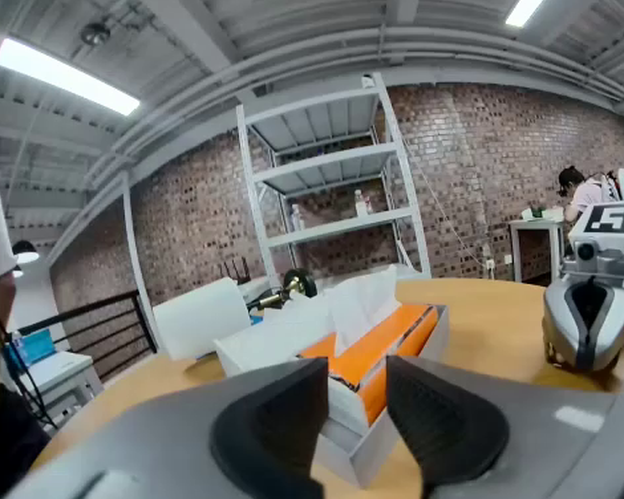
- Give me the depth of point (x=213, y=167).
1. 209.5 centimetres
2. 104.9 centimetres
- 1
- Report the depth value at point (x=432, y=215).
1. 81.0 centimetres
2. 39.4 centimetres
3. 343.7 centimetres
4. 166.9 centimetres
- 4
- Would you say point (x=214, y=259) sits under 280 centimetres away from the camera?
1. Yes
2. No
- 1
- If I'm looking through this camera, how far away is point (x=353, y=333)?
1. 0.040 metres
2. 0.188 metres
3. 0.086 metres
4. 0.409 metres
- 2
